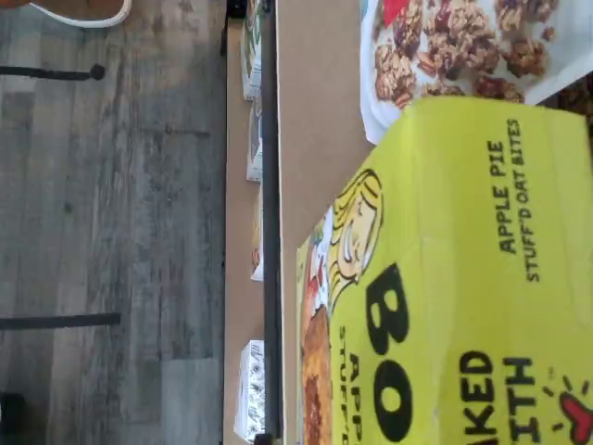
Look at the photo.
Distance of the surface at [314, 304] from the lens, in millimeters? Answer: approximately 230 millimeters
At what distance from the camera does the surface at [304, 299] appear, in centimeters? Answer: approximately 25 centimeters
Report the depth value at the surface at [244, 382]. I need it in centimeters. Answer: approximately 76 centimeters
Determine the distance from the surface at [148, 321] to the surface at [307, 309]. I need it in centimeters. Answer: approximately 78 centimeters
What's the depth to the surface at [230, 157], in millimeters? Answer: approximately 1006 millimeters
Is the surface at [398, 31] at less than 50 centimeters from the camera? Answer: yes
